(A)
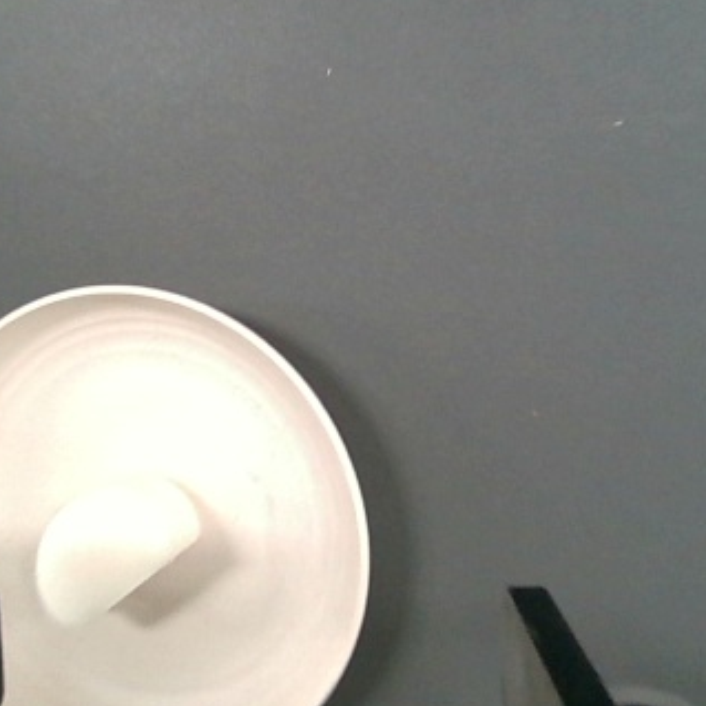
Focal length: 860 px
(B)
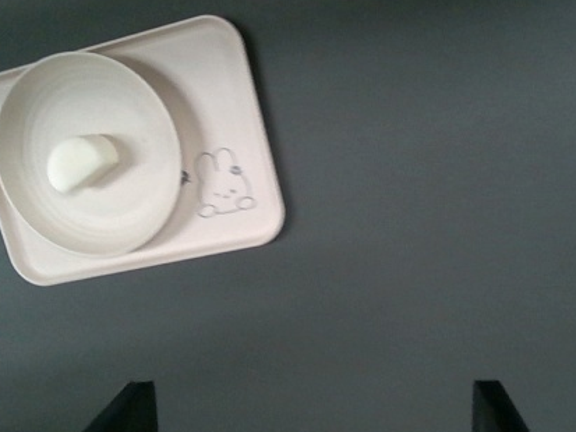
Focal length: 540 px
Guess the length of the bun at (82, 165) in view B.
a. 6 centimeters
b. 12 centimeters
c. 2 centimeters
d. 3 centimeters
a.

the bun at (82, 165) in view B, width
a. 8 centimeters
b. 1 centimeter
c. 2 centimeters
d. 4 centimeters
d.

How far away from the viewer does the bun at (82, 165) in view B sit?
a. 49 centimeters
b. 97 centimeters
a.

